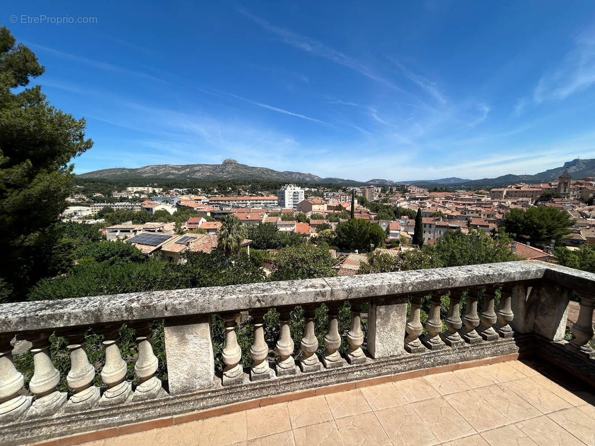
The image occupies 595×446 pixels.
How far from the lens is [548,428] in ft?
5.90

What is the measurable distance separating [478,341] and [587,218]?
74592 mm

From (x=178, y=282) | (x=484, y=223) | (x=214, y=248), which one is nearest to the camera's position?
(x=178, y=282)

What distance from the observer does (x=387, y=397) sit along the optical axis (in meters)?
2.05

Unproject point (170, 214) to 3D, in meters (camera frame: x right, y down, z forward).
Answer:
(-39.80, -2.71, 75.31)

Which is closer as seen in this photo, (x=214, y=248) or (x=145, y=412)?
(x=145, y=412)

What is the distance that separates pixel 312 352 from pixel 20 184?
11327 millimetres

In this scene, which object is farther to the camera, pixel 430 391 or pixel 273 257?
pixel 273 257

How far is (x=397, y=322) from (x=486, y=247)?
15151mm

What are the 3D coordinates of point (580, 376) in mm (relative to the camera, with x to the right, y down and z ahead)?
(2588, 1408, 2199)

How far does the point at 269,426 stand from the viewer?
5.89 ft

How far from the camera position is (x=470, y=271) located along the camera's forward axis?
233 cm

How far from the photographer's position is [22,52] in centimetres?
1016

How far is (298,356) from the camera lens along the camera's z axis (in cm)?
367

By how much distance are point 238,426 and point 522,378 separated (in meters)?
2.61

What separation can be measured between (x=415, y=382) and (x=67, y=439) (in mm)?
2704

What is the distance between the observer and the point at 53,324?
1550 mm

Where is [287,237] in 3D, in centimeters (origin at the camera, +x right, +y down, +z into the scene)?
(-180, 257, 4181)

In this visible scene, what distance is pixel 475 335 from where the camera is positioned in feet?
8.06

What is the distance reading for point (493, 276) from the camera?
7.43 ft

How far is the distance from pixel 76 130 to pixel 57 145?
906 mm

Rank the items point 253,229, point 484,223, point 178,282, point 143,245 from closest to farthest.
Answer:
point 178,282 < point 143,245 < point 253,229 < point 484,223

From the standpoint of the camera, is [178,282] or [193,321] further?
[178,282]
